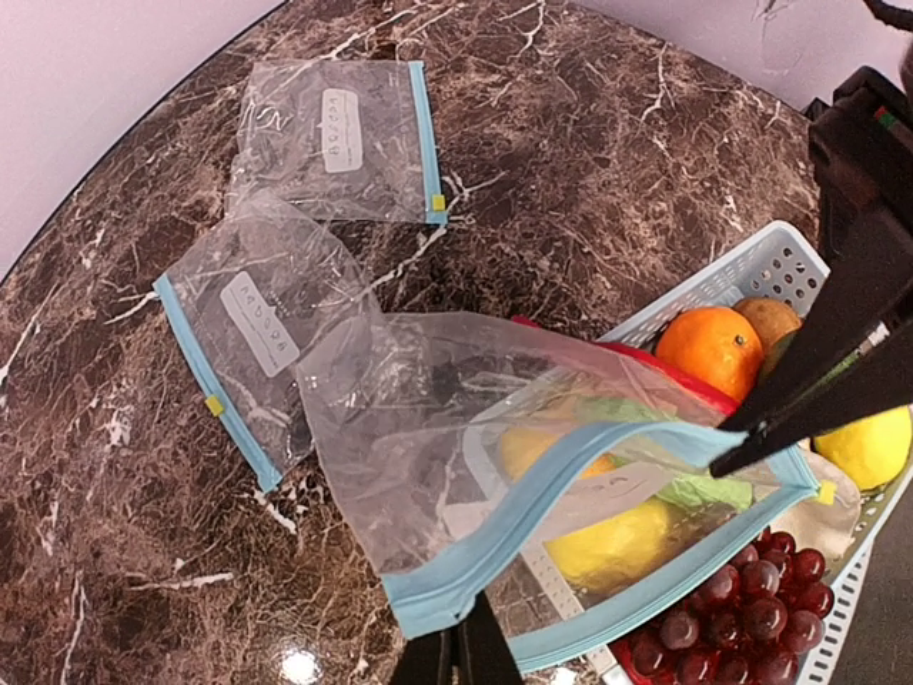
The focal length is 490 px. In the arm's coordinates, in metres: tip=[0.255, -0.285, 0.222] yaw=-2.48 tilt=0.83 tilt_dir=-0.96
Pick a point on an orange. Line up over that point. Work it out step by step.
Orange: at (711, 343)
Spot straight below the gripper: (436, 567)
Gap right in the picture ≈ 0.168 m
Gap up in the picture ≈ 0.120 m
Picture right, in the arm's axes = (cos(yaw), sin(yaw)) = (cos(-2.48), sin(-2.48)) = (-0.789, -0.614)
Picture up, in the arm's axes = (-sin(yaw), cos(yaw)) = (0.614, -0.789)
Move = gap right × picture right + gap up × picture up = 0.168 × (-0.789, -0.614) + 0.120 × (0.614, -0.789) = (-0.059, -0.198) m
Target = tip + move = (0.255, -0.285) + (-0.059, -0.198) = (0.196, -0.483) m
Length of the move = √((-0.059)² + (-0.198)²) = 0.207 m
Lined up to begin with (within 0.02 m)? 0.207 ≥ 0.02, so no
